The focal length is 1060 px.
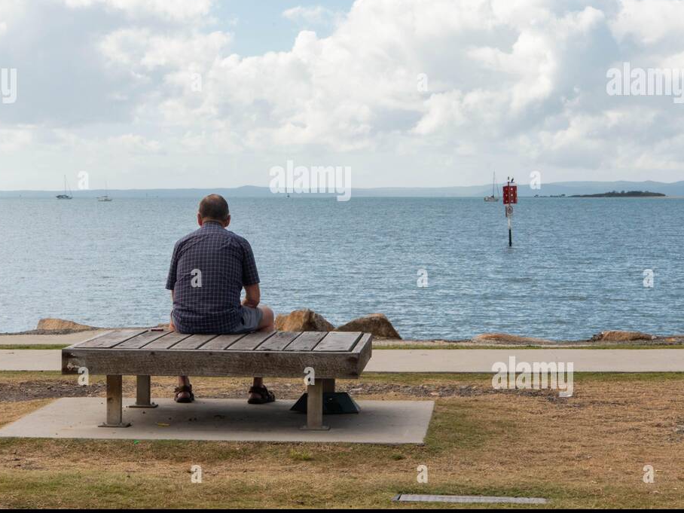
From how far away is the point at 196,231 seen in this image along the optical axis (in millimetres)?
8615

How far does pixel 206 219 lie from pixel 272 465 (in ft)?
7.76

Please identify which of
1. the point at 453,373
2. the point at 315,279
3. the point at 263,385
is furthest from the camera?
the point at 315,279

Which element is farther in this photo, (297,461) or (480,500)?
(297,461)

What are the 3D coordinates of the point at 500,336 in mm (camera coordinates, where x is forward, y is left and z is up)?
(21149, -3146, -1583)

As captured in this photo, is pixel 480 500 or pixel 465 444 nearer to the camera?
pixel 480 500

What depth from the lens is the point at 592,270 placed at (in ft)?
207

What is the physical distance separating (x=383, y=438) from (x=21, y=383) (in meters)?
4.82

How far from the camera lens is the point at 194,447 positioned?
7824 mm

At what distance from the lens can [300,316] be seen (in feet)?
59.1

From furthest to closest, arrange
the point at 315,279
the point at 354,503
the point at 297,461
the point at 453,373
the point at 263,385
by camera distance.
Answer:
the point at 315,279
the point at 453,373
the point at 263,385
the point at 297,461
the point at 354,503

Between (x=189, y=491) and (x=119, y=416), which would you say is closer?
(x=189, y=491)

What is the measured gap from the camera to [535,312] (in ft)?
138

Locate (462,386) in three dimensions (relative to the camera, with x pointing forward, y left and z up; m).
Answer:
(10.88, -1.23, -1.33)

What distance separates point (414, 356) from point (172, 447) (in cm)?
565

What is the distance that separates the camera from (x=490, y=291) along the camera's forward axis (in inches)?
1977

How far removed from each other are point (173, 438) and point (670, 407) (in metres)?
4.45

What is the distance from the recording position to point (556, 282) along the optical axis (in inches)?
2199

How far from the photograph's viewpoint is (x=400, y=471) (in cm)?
717

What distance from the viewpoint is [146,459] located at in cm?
752

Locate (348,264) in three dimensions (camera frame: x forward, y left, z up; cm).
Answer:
(6780, -40, -48)

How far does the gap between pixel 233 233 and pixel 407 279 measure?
46.9 meters

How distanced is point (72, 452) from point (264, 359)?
1.55 m
